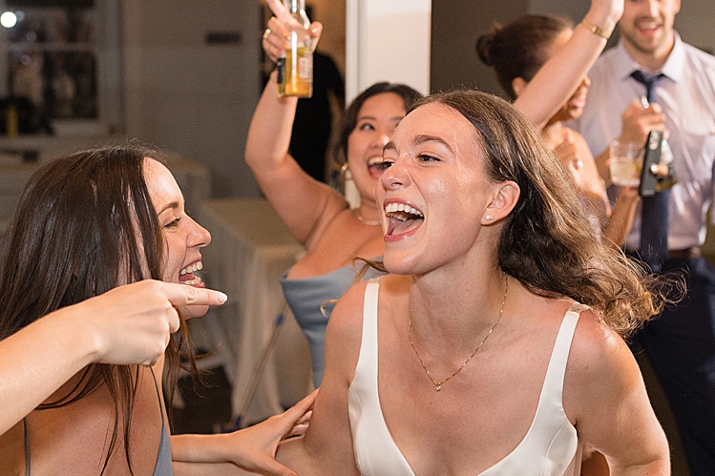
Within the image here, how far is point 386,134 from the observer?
2.69m

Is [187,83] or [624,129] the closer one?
[624,129]

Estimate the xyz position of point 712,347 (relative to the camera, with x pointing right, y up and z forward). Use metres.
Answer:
(0.90, -0.28, 3.00)

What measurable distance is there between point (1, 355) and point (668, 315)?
2.33 meters

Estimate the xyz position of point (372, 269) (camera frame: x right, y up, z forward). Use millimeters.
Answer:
(34, -70, 2603)

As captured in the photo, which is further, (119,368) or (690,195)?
(690,195)

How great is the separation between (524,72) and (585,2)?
4.70 metres

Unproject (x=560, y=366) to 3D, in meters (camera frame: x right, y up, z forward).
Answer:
(0.31, -0.20, 1.81)

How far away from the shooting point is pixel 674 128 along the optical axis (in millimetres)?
3207

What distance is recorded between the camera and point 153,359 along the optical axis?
1.07 metres

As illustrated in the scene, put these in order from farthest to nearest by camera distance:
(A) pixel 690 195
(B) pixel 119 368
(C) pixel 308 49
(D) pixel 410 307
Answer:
(A) pixel 690 195 > (C) pixel 308 49 > (D) pixel 410 307 > (B) pixel 119 368

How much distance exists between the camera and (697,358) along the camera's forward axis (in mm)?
3005

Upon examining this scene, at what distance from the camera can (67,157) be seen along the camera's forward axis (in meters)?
1.64

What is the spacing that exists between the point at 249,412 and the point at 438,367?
5.24 ft

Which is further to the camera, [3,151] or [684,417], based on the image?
[3,151]

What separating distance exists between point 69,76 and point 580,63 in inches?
354

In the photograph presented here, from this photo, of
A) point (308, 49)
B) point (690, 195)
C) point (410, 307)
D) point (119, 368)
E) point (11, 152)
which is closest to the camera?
point (119, 368)

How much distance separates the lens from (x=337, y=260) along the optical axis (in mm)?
2681

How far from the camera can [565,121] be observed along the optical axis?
319 centimetres

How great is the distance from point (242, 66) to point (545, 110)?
839 cm

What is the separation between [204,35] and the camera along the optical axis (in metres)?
10.8

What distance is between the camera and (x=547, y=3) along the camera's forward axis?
7.43 m

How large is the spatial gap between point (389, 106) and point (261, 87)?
332 inches
